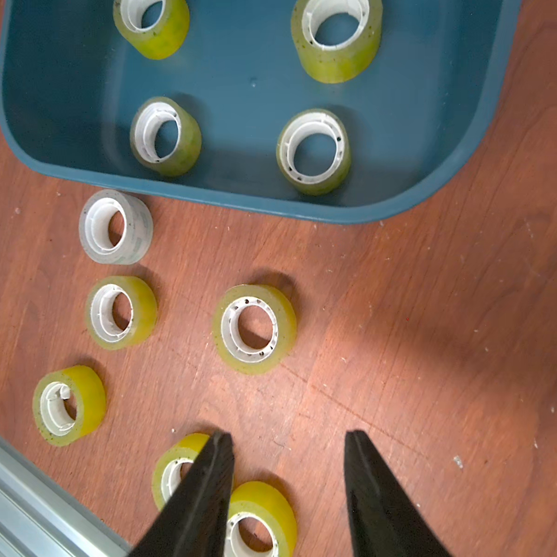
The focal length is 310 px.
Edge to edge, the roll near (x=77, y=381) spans 2 inches.
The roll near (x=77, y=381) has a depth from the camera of 9 inches.
